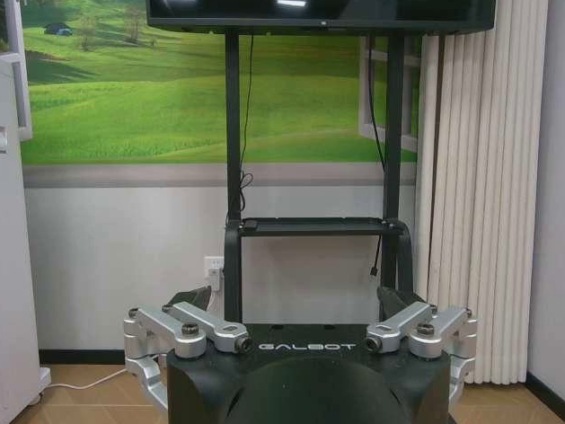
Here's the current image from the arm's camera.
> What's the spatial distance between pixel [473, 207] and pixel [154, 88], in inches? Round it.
45
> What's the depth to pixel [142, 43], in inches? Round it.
47
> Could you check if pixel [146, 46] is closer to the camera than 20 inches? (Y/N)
N
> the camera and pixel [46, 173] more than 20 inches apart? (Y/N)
Y
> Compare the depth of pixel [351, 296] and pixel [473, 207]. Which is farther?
pixel [351, 296]
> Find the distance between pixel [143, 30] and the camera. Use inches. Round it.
47
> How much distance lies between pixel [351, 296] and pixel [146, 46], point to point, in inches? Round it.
45
